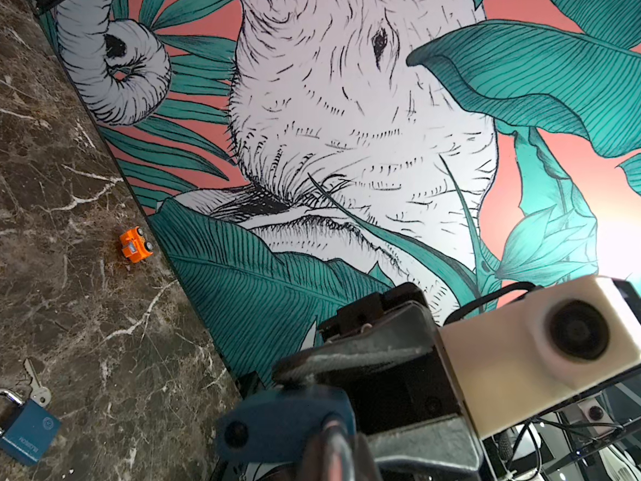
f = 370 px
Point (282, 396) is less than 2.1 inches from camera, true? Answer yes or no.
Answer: no
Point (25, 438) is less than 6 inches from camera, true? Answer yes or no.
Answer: no
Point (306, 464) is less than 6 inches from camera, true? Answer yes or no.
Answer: yes
